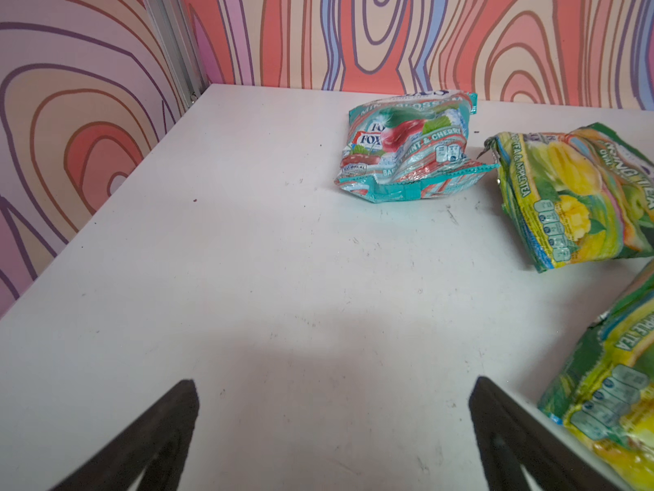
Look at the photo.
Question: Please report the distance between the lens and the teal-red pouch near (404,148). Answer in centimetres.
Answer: about 23.0 cm

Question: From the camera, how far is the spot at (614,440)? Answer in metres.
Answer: about 0.122 m

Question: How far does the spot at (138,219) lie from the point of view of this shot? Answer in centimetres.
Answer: about 23.7 cm

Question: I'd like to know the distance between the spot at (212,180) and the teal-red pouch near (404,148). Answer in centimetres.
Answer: about 18.1 cm

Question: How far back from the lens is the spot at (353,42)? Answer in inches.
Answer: about 14.5 in

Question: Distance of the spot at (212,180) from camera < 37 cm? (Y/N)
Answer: Y

